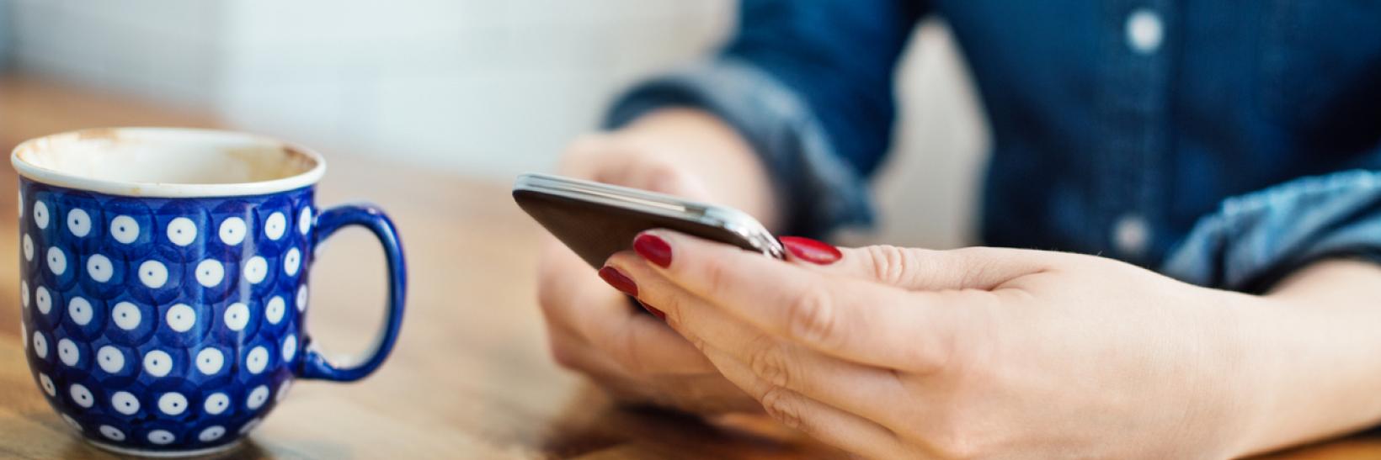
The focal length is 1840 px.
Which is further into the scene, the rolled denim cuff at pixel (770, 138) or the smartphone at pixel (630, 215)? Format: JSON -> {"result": "rolled denim cuff"}
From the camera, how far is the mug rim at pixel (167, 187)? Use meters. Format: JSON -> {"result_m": 0.52}
